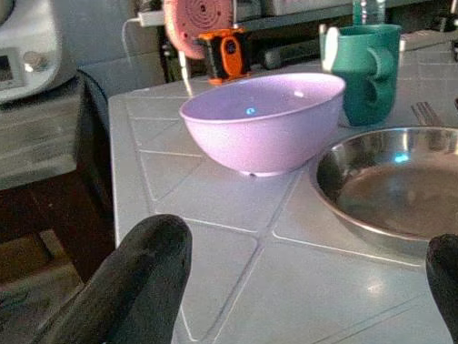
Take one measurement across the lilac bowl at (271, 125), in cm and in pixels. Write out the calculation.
Actual size: about 11.7 cm
Edges: (194, 137), (338, 115)
Apparent size = sqrt((338 - 194)^2 + (137 - 115)^2) = 146 px
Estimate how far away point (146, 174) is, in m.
0.361
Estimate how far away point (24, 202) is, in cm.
44.7
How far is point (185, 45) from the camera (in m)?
0.679
